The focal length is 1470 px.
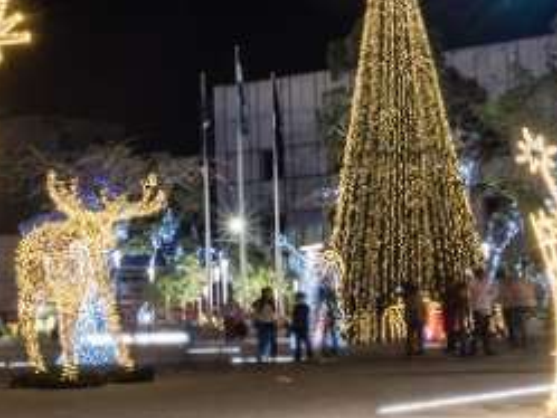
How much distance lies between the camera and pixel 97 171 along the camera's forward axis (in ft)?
182

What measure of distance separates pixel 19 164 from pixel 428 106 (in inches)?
1221

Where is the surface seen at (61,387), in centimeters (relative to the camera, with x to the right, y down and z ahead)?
(-307, 254, 2075)

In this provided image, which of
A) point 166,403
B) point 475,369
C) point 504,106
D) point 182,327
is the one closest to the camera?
point 166,403

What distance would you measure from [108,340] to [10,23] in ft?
50.9

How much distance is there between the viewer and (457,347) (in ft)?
91.1

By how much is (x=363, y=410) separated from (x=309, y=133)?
53058mm

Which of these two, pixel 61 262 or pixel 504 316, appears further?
pixel 504 316

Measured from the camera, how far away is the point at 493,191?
157 ft

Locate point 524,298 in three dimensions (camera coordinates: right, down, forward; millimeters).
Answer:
(5128, 1868, 30788)

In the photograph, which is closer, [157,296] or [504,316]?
[504,316]

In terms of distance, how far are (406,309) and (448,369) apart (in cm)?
546

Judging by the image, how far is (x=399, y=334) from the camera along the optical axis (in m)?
31.5

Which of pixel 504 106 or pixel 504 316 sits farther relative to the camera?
pixel 504 106

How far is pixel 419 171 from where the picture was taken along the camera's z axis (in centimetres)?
2923

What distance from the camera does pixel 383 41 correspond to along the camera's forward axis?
95.2 feet

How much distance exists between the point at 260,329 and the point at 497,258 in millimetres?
24086

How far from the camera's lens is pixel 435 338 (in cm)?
3264

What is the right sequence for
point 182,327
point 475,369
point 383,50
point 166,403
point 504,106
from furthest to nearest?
point 182,327
point 504,106
point 383,50
point 475,369
point 166,403

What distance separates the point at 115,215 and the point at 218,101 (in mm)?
50306

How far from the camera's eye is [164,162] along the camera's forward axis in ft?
187

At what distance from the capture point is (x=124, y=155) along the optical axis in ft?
185

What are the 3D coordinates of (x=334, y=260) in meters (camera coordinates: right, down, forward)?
(1.15, 1.06, 30.28)
